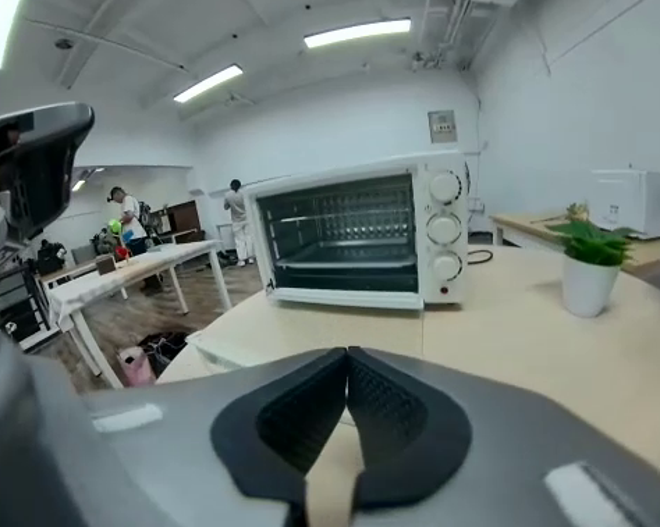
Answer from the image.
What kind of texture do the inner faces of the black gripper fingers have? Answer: A bumpy, grid-like texture
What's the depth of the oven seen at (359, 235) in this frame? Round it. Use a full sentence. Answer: From the viewpoint of this photo, the oven seen at (359, 235) is 2 feet away.
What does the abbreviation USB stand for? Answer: Universal Serial Bus
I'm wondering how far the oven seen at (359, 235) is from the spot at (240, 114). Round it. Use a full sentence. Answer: Taking depth into account, the spot at (240, 114) and the oven seen at (359, 235) are 15 feet apart.
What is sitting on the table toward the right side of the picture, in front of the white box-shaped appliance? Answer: A potted green plant
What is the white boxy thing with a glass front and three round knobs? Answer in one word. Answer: Oven
